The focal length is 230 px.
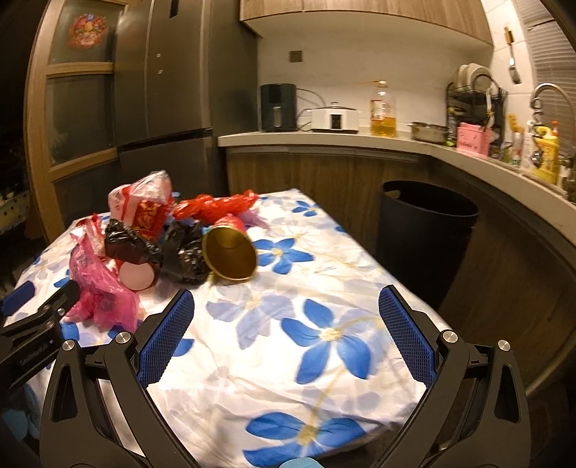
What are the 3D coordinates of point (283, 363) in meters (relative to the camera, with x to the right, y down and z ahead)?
(-0.004, 0.122, 0.189)

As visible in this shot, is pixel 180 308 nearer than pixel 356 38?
Yes

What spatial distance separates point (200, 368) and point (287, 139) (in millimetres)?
920

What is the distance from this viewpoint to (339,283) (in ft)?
0.927

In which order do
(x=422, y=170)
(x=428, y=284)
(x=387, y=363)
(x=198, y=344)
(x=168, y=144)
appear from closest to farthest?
(x=387, y=363), (x=198, y=344), (x=428, y=284), (x=422, y=170), (x=168, y=144)

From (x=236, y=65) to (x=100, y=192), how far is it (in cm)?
110.9

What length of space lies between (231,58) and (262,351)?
4.268 ft

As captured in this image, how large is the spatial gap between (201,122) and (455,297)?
45.88 inches

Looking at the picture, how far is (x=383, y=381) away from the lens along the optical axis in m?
0.167

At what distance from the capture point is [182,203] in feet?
1.170

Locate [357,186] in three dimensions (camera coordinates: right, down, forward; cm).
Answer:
(30.7, -20.8, 95.6)

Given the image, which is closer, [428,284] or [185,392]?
[185,392]

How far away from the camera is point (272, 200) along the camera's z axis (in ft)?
1.938

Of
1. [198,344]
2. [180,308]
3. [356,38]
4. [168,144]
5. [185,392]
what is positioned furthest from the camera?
[356,38]

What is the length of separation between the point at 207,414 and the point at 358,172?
0.969 metres

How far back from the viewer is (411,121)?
118.9 cm

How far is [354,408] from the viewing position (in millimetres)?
151

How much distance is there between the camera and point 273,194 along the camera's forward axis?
656mm

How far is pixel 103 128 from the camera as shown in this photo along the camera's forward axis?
3.180ft

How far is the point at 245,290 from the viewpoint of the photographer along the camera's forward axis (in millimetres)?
273

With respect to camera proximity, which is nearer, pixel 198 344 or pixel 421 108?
pixel 198 344

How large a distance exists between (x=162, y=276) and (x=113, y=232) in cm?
9.7

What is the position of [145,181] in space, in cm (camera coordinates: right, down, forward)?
(-18.6, -6.7, 24.7)
